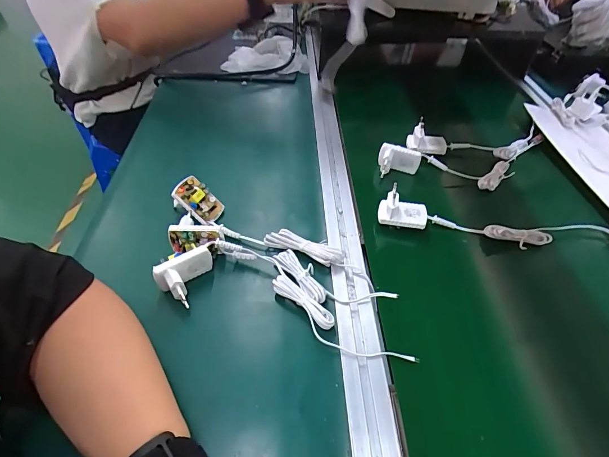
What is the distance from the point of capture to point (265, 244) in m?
0.43

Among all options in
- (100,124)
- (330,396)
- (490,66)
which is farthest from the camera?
(100,124)

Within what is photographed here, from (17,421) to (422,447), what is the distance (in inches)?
15.95

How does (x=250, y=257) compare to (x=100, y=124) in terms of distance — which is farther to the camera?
(x=100, y=124)

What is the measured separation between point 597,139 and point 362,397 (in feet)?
2.10

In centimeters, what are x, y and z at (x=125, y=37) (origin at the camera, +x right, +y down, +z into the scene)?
(-31.2, -33.2, 62.7)

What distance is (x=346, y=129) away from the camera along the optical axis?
87.2 cm

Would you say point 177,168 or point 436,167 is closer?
point 436,167

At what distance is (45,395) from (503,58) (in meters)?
0.95

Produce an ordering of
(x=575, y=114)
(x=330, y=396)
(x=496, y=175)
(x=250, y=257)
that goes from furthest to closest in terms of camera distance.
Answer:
(x=575, y=114), (x=496, y=175), (x=250, y=257), (x=330, y=396)

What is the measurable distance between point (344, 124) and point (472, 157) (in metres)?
0.36

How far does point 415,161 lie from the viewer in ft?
1.75

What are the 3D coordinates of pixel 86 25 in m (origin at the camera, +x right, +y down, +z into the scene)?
(-0.415, -0.387, 0.690)

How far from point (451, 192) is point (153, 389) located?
49.3 cm

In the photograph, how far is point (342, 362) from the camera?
33.8 centimetres

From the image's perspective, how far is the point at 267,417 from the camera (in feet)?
1.05

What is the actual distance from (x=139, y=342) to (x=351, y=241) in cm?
25.9

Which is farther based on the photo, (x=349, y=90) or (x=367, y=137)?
(x=367, y=137)

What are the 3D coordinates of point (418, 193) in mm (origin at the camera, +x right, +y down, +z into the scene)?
(184, -57, 572)

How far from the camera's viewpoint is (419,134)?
0.56m

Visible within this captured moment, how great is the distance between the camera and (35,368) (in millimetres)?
271

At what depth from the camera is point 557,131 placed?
63.3 centimetres

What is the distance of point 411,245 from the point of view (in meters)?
0.47
